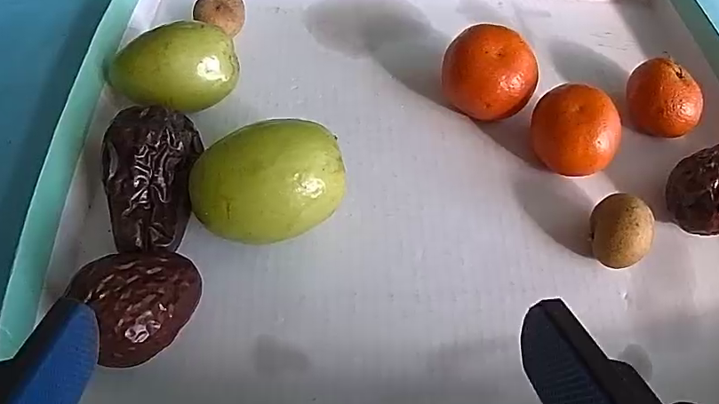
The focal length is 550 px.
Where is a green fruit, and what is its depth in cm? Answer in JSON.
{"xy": [261, 186], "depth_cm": 16.2}
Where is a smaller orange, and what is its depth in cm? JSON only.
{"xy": [661, 93], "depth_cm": 19.3}
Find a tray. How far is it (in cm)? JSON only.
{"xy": [364, 338], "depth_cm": 16.8}
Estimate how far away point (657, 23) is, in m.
0.258
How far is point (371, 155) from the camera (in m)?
0.211
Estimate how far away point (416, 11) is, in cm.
26.5
